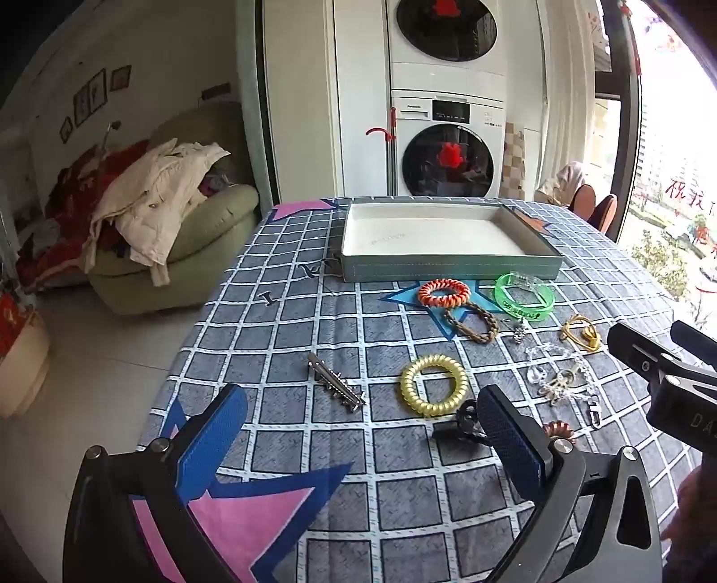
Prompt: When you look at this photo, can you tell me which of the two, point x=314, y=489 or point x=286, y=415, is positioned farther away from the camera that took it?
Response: Point x=286, y=415

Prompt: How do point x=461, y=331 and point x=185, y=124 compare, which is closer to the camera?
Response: Point x=461, y=331

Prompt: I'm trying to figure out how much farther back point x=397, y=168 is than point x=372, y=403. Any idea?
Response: About 107.8 cm

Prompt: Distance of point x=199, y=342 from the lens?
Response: About 25.2 cm

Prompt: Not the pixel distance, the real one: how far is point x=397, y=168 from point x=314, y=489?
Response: About 140.8 cm

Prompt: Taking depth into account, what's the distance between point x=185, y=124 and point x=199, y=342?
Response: About 158.8 cm

